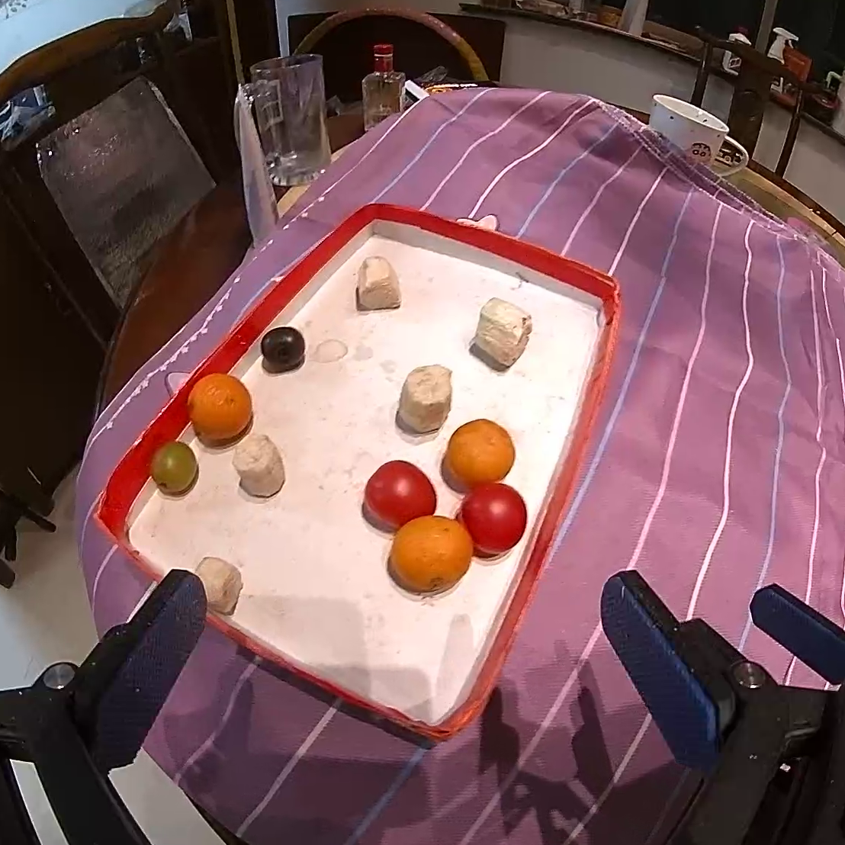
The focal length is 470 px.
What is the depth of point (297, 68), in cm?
36.6
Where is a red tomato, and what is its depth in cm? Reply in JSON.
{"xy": [400, 493], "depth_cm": 21.1}
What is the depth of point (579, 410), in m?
0.263
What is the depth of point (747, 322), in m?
0.320
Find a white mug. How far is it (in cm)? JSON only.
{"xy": [683, 124], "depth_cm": 37.5}
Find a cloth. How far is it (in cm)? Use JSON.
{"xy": [769, 441], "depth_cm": 25.7}
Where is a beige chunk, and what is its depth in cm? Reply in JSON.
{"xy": [425, 400], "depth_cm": 23.1}
